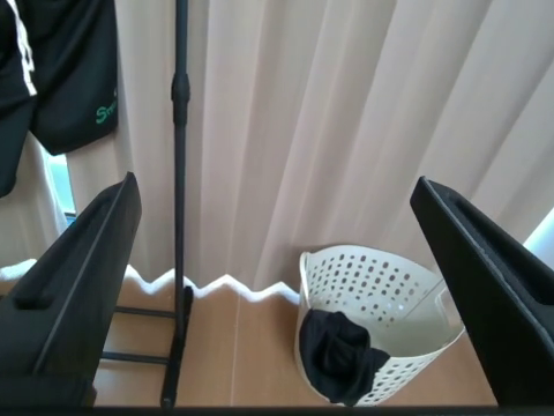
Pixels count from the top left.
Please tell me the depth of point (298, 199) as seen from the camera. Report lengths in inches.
The depth is 44.3 inches.

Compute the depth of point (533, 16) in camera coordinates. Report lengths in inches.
Maybe 31.7 inches.

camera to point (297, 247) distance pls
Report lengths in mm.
It's roughly 1258 millimeters from the lens.

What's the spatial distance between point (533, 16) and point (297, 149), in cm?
56.9 centimeters

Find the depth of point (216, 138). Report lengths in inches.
37.9 inches.

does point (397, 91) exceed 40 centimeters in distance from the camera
Yes.

